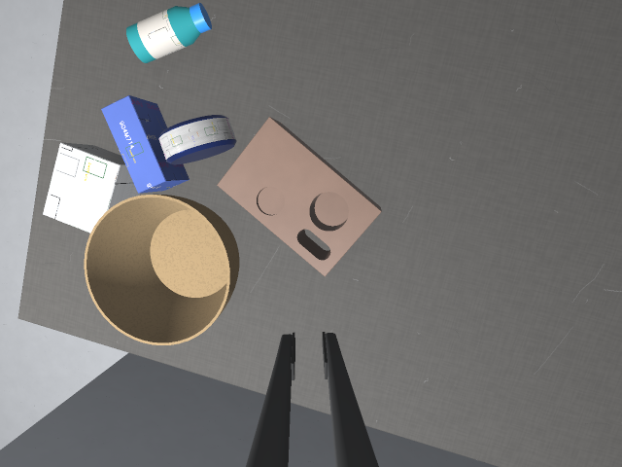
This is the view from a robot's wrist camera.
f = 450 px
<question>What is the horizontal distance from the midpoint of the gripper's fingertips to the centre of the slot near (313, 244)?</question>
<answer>1.7 in</answer>
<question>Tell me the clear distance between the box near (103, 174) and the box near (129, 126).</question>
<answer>0.3 in</answer>
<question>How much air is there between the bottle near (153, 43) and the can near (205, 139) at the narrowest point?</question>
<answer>3.7 in</answer>
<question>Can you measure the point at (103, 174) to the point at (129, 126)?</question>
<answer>2.6 in</answer>
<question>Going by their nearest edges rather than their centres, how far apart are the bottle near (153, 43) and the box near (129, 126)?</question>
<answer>1.8 in</answer>
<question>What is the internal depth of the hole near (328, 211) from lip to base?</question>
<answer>1.9 in</answer>
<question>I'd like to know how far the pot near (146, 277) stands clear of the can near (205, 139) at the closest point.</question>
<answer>1.5 in</answer>
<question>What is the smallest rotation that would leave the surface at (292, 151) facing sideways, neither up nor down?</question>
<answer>90°</answer>
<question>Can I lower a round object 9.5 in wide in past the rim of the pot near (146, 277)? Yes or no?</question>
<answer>No</answer>
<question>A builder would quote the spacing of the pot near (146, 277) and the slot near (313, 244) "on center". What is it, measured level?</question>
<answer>6.7 in</answer>
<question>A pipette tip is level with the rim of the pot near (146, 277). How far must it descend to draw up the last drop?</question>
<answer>4.0 in</answer>
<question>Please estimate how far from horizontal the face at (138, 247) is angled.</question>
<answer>71°</answer>
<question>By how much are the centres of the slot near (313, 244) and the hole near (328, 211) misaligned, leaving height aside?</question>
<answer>1.6 in</answer>
